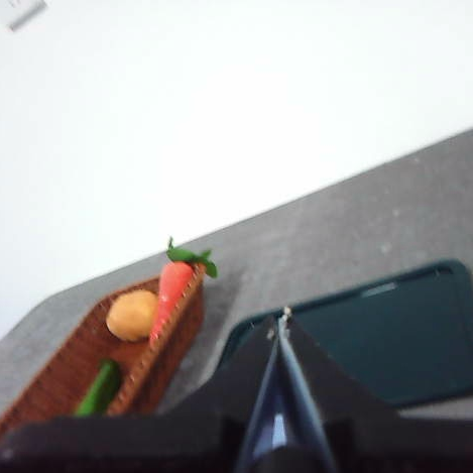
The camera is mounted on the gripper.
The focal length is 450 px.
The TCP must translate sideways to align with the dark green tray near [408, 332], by 11.3 cm right.
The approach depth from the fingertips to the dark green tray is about 23.7 cm.
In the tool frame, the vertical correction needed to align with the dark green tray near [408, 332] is 14.6 cm down.
